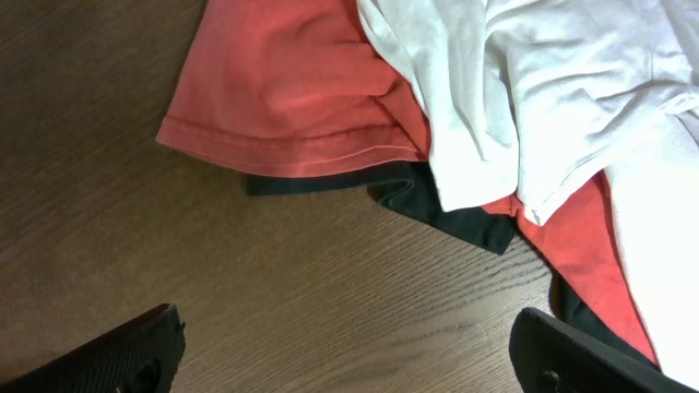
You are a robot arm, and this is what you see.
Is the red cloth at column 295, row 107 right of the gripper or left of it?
Left.

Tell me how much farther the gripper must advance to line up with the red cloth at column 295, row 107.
Approx. 12.6 centimetres.

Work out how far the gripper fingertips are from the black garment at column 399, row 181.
Approx. 11.2 centimetres.

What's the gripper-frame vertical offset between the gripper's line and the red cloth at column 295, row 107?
Up 3.4 centimetres.

